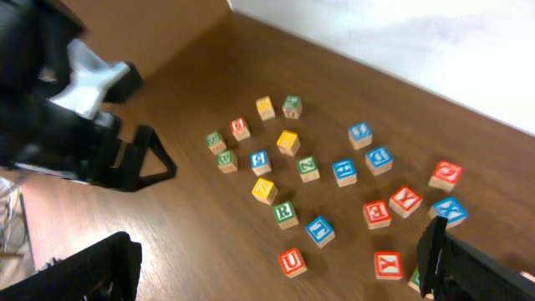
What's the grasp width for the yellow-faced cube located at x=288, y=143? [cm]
4.1 centimetres
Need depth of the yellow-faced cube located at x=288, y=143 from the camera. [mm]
500 millimetres
